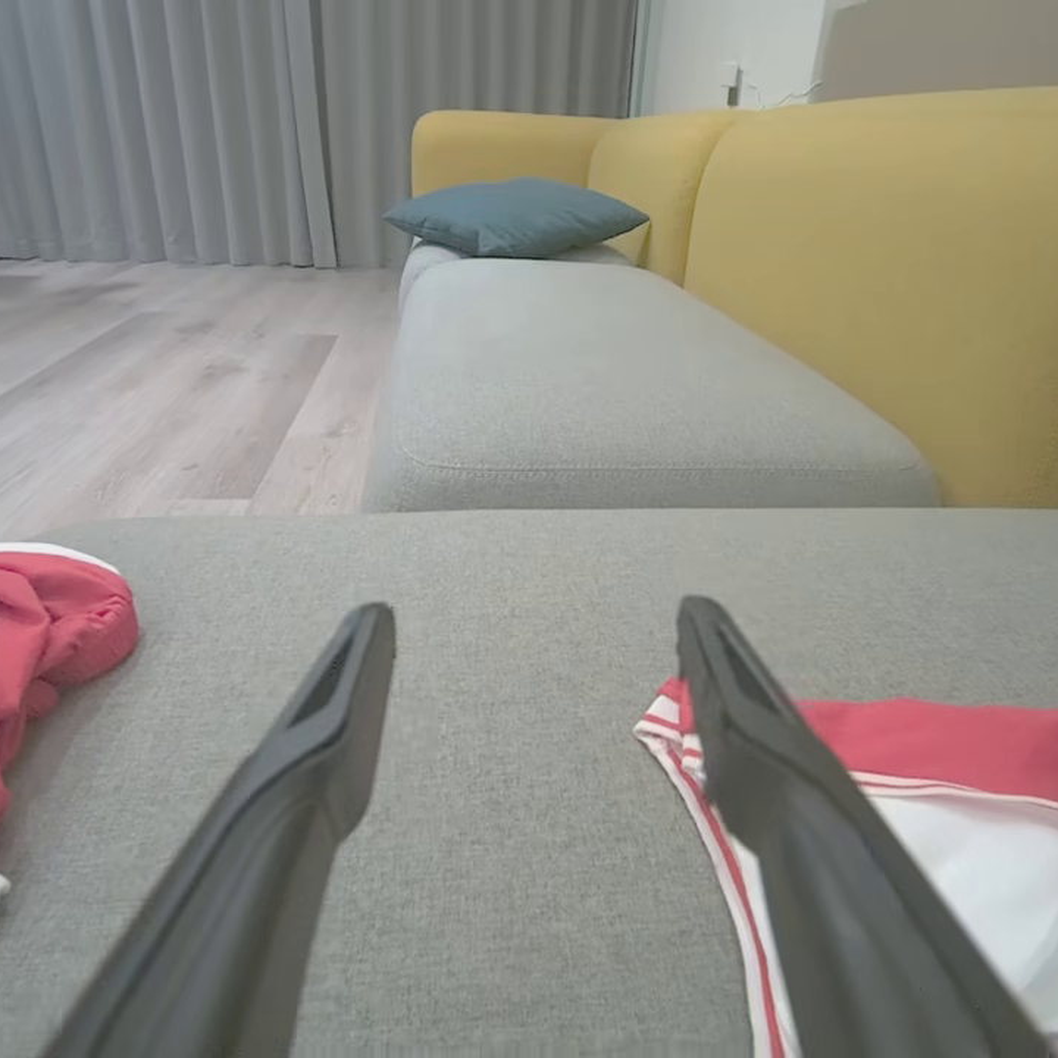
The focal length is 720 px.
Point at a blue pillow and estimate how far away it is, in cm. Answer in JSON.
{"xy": [522, 218], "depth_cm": 160.9}
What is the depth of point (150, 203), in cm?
330.2
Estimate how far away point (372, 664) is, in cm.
9.1
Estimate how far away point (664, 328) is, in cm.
101.2
